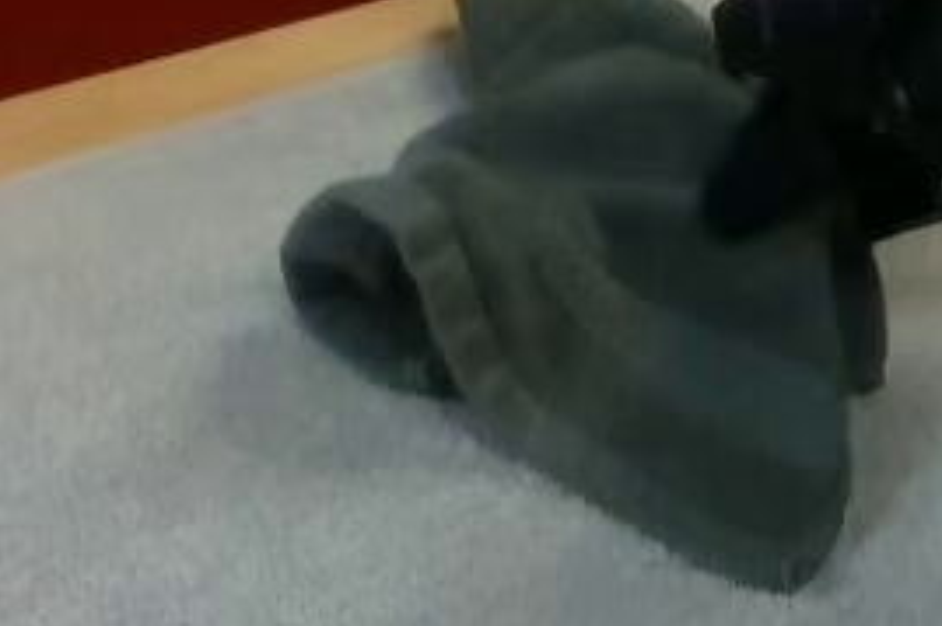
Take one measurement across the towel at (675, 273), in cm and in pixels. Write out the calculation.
Real size ≈ 14.8 cm
Edge pixels: (421, 129), (875, 387)
Size in pixels = √((875 − 421)² + (387 − 129)²) = 522 px
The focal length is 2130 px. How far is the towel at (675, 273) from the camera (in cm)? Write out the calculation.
Distance = focal length × real size ÷ size in pixels = 2130 × 14.8 ÷ 522 = 60.4 cm
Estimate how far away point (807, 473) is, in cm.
54.1
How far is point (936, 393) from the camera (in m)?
0.624
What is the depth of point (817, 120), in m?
0.546
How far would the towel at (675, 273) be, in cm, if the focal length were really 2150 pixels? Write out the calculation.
Distance = focal length × real size ÷ size in pixels = 2150 × 14.8 ÷ 522 = 61.0 cm
